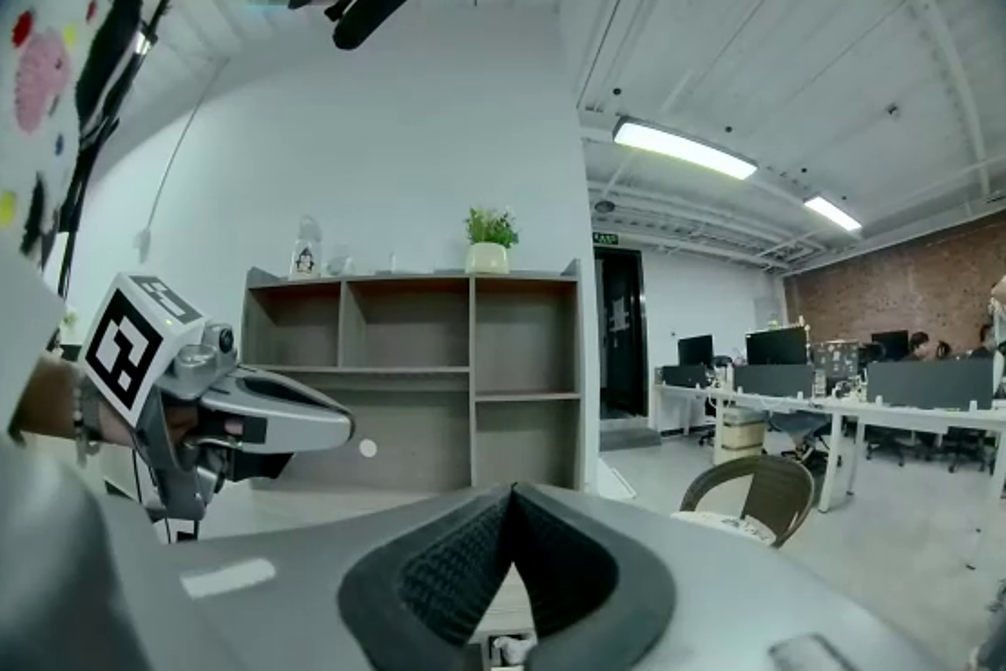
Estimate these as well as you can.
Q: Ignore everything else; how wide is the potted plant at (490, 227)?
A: 11.3 centimetres.
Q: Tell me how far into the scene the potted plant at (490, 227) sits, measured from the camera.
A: 60.7 centimetres.
